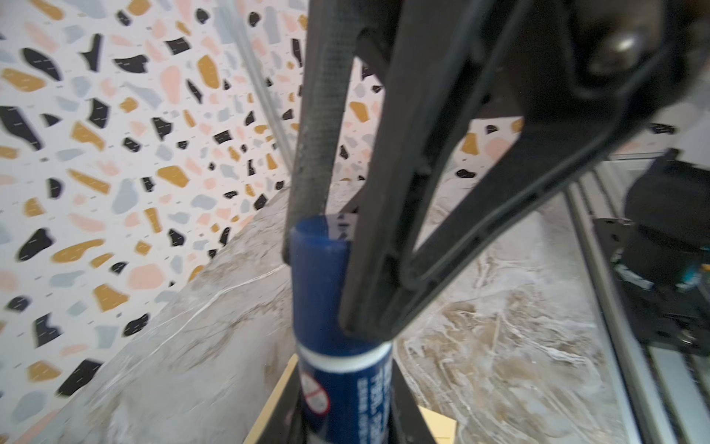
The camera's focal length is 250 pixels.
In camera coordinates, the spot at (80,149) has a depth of 41.6 centimeters.
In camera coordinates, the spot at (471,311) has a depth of 34.7 centimeters.
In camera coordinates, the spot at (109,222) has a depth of 45.4 centimeters.
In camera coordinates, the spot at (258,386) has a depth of 34.3 centimeters.
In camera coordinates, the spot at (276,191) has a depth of 81.5 centimeters.
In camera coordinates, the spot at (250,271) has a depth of 53.3 centimeters.
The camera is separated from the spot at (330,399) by 6.4 centimeters.
